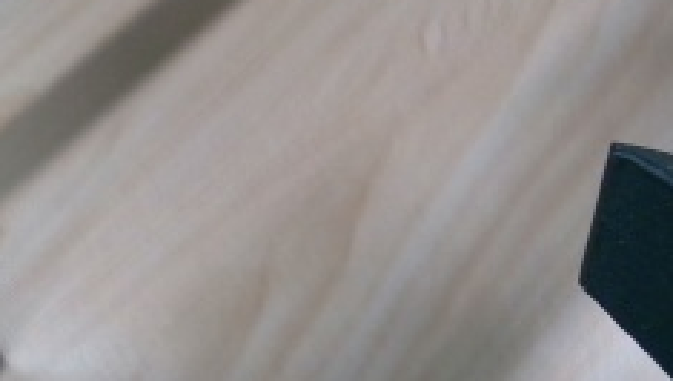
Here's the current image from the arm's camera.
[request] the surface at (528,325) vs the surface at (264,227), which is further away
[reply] surface at (264,227)
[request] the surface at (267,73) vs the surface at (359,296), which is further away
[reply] surface at (267,73)
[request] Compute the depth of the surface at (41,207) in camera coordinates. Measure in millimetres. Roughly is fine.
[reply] 267
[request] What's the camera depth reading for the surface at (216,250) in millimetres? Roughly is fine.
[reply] 237
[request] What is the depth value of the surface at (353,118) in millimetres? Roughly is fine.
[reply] 253
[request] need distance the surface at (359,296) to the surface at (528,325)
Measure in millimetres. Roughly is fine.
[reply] 52
